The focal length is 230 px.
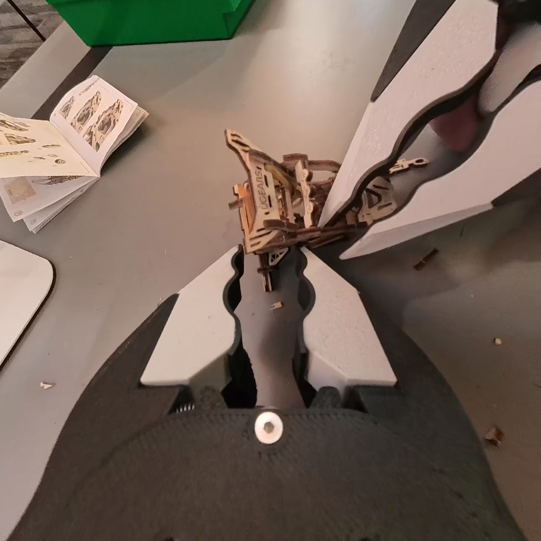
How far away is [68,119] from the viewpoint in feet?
0.929

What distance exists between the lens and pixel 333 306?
0.087m

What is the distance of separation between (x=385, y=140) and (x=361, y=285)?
0.086 m

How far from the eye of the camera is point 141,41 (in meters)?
0.328

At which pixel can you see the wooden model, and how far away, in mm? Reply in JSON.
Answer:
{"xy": [272, 202], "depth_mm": 108}

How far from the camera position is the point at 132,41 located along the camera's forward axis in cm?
33.2

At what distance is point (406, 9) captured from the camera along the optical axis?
24.0 cm

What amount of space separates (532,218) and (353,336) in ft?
0.550

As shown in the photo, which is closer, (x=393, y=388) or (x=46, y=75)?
(x=393, y=388)

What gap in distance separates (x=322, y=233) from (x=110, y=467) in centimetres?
11.3

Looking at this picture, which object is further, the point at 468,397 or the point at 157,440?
the point at 468,397

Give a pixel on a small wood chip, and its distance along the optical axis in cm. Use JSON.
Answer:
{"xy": [276, 306], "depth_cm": 15.9}

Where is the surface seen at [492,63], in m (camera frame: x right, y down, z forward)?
(0.079, -0.074, 0.081)

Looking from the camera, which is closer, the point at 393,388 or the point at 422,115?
the point at 393,388

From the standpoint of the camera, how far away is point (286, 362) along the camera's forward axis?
0.481 ft

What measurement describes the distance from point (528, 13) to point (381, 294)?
0.128 meters

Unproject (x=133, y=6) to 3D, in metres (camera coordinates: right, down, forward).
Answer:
(-0.173, -0.332, 0.286)

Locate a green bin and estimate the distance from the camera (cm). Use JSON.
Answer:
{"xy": [152, 20], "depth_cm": 29.5}

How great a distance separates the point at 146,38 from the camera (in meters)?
0.321

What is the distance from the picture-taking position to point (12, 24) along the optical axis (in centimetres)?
252.0
